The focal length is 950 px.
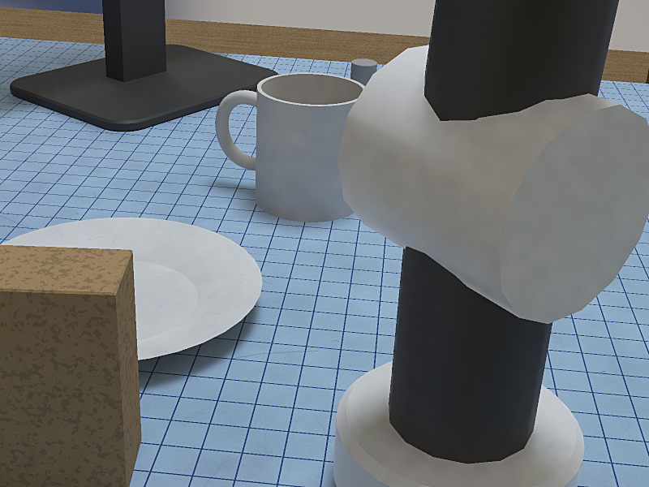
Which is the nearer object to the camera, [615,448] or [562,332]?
[615,448]

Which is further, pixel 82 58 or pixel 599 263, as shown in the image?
pixel 82 58

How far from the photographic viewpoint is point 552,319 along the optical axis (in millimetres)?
342

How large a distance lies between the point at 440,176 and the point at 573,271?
60 mm

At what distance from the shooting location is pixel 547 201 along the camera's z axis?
0.313m

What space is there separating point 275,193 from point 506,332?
32.8 cm

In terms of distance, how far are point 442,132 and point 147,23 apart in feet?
2.064

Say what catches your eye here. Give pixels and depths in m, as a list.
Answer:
- monitor (139,75): 0.911 m
- mug (294,143): 0.638 m

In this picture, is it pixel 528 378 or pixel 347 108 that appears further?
pixel 347 108

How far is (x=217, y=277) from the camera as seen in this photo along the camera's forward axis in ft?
1.849

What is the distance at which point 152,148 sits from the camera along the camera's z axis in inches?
30.48

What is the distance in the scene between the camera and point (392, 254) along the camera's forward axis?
0.624 meters

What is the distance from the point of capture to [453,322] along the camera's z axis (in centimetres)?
35.6

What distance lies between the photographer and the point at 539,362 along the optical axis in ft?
1.231

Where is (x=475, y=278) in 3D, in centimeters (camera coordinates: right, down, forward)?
(5.2, 1.2, 32.9)

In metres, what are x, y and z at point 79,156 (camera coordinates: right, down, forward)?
(-0.194, -0.069, 0.752)

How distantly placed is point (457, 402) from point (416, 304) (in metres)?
0.042

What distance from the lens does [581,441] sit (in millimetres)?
402
